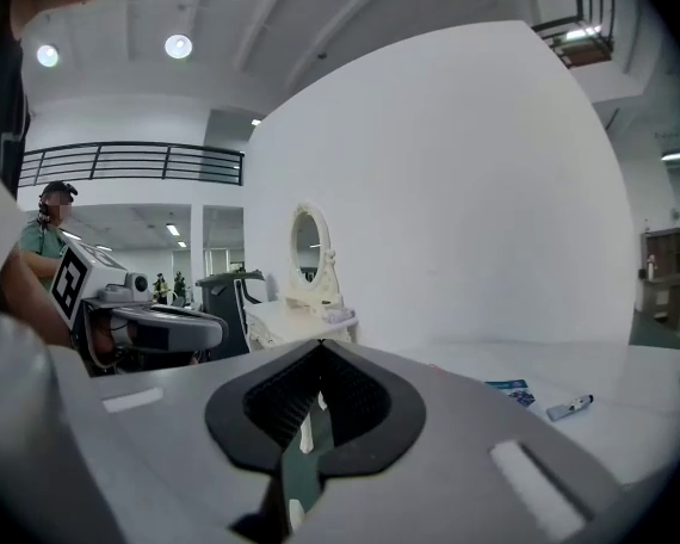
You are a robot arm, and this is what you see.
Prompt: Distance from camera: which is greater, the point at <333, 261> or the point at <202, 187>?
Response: The point at <202, 187>.

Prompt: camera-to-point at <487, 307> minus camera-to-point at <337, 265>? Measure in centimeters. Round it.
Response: About -60 cm.

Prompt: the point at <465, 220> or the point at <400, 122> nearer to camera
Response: The point at <465, 220>.

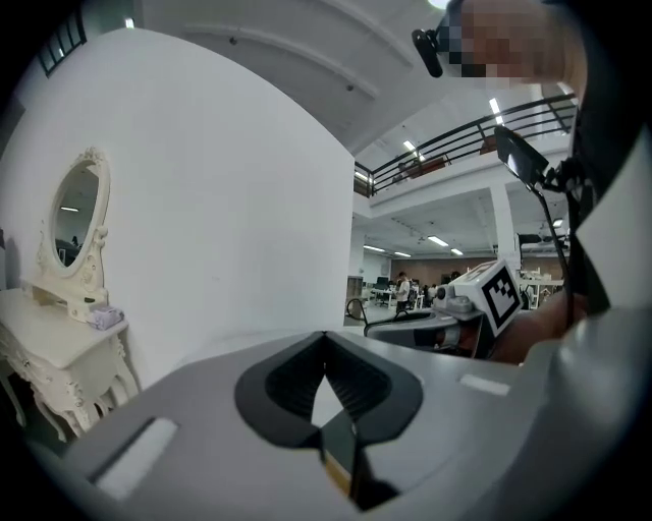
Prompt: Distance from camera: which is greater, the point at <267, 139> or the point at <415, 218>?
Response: The point at <415, 218>.

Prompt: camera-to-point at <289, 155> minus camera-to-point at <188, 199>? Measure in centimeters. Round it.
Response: About 26 cm.

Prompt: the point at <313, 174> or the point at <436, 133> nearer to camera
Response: The point at <313, 174>.

